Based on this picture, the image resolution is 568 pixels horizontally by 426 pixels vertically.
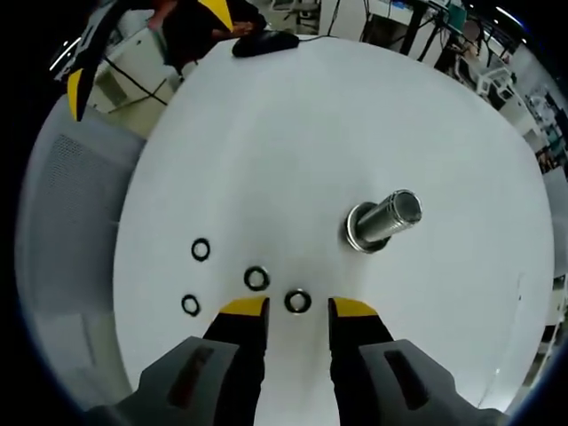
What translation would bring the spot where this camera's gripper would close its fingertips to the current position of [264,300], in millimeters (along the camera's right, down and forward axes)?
(-18, -15, -27)

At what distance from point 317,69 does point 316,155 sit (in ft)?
0.49

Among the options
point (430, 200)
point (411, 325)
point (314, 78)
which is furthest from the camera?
point (314, 78)

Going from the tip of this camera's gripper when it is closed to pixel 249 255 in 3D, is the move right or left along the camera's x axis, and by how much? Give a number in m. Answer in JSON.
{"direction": "left", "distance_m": 0.034}

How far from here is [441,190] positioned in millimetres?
145

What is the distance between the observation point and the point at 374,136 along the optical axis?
0.16 metres

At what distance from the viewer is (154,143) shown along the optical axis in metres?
0.17

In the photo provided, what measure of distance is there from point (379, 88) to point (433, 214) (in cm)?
17.3

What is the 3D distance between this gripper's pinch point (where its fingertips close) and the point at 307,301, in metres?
0.008

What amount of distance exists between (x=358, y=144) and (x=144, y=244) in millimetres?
224

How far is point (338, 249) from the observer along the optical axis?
0.13m

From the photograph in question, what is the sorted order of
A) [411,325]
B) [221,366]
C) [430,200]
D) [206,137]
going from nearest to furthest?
[221,366] < [411,325] < [430,200] < [206,137]

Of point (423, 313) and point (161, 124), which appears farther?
point (161, 124)

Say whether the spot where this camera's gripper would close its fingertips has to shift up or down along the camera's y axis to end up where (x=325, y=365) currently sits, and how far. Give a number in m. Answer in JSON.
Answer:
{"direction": "down", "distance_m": 0.052}

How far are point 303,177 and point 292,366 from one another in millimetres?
152

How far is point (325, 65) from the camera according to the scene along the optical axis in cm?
19.7

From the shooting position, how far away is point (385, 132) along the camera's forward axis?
163mm

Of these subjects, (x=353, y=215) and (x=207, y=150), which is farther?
(x=207, y=150)

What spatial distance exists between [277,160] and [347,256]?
0.10 meters

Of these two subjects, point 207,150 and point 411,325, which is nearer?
point 411,325

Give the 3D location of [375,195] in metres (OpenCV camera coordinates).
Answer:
(0.071, -0.018, 0.145)

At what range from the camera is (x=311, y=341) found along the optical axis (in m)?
0.12

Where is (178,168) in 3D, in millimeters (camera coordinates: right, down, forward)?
(-110, -48, 158)

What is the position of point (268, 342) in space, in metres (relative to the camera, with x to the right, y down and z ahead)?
(-0.016, 0.093, 0.117)

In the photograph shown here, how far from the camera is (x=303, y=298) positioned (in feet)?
0.41

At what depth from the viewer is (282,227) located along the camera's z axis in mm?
140
